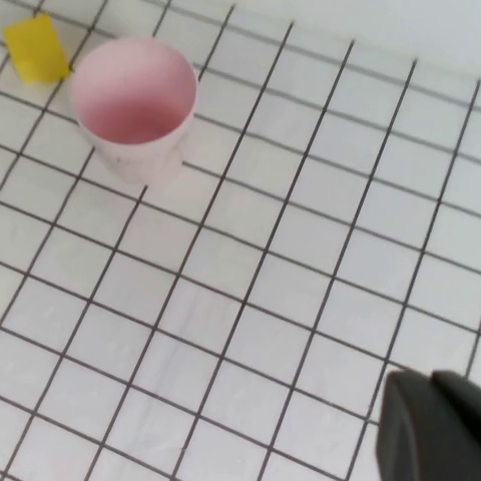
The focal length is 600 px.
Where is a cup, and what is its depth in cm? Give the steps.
Pixel: (132, 89)
Edges: (120, 175), (142, 38)
Size in the image = √((142 − 120)² + (175 − 38)²) = 139 px
Physical size ≈ 9.9 cm
Depth = focal length × physical size ÷ size in the image = 600 × 9.9 ÷ 139 = 42.7 cm
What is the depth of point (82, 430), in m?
0.427
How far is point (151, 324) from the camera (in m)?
0.448
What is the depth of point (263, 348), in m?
0.440
